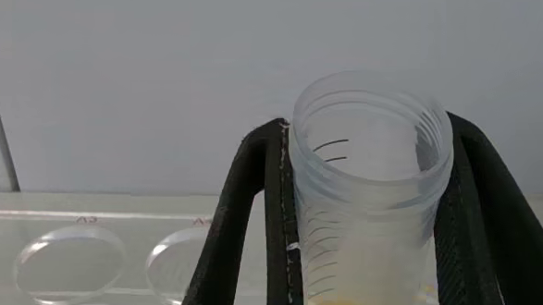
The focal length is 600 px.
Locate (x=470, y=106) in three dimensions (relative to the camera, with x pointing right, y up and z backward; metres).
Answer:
(0.098, 0.022, -0.290)

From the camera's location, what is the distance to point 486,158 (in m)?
0.109

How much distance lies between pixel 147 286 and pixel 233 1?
0.126 m

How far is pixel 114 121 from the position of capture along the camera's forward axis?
292 millimetres

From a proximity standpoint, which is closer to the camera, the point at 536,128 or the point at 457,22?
the point at 457,22

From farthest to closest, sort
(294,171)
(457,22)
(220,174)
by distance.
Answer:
(220,174)
(457,22)
(294,171)

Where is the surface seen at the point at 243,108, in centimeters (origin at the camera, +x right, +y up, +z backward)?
(-1.3, 2.1, -28.9)

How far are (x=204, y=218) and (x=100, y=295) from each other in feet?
0.221

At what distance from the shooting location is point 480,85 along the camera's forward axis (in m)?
0.284

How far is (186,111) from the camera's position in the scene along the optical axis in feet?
0.949

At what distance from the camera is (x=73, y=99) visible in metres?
0.285

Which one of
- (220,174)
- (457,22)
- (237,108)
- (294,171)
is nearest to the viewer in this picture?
(294,171)

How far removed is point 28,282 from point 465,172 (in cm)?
20.4

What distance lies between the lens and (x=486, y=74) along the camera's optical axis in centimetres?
28.1

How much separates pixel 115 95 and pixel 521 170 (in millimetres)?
211

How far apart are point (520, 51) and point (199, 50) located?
0.148m

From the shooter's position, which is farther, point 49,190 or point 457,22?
point 49,190

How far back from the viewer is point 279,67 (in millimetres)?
277

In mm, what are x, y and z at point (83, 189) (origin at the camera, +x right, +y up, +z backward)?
(-95, -19, -314)

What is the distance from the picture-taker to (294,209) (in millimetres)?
107

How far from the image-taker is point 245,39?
0.269m

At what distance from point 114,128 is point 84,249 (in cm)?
5.9

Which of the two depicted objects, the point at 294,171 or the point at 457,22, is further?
the point at 457,22
